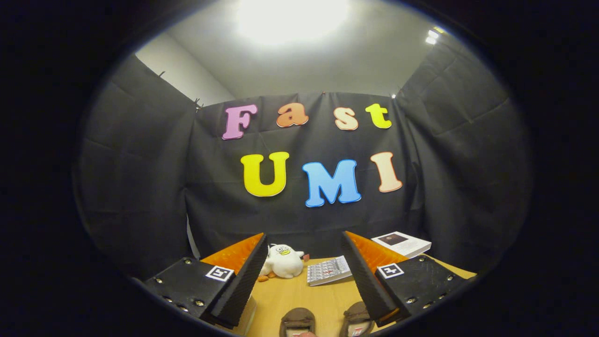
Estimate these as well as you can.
How far away from the viewer does the book near 402,243 sit? Answer in mm. Digits only.
Answer:
465
Find the depth of the white plush duck near 283,260. Answer in mm. Digits only.
Answer:
542
For my depth test, please say which of the spot at 283,242 and the small calendar near 328,270 is the farther object.
Answer:
spot at 283,242
Which one is more distant from the lens: the spot at 194,96 or the spot at 288,258?
Answer:
spot at 194,96
What's the camera depth reading for the spot at 349,101? Answer in mm. Digits only.
Answer:
1102
